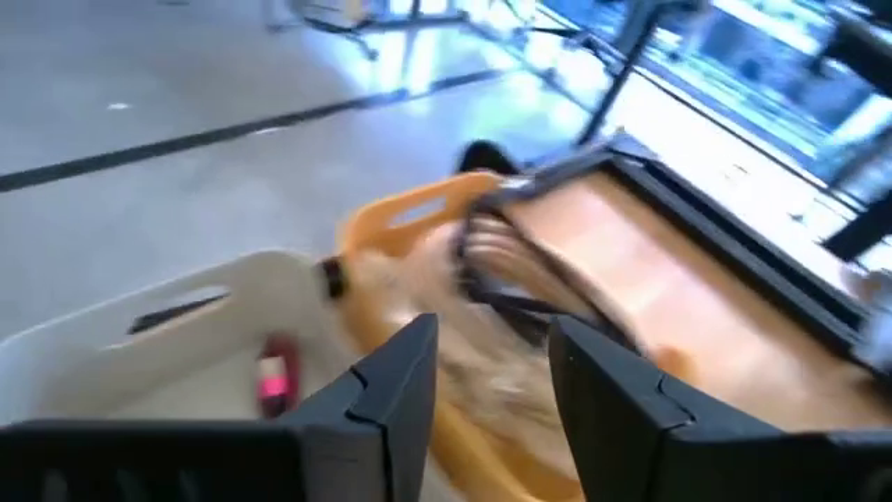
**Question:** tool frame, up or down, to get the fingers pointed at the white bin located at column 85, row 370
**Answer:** To aim directly at the white bin located at column 85, row 370, the end effector must shift, in its own frame, down.

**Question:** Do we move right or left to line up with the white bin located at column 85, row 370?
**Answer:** Going by the photo, left.

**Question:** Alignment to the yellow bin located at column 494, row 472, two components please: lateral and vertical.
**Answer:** I'd say 0.9 centimetres to the right and 10.2 centimetres down.

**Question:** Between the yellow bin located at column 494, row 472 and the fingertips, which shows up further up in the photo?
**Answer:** In the photo, the fingertips appear further up.

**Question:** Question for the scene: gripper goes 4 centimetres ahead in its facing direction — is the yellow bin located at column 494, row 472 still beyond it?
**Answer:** Yep.

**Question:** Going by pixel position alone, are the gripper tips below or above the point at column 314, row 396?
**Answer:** In the photo, the gripper tips are above the point at column 314, row 396.

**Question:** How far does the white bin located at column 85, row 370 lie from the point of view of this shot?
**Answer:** The depth is 20.1 centimetres.

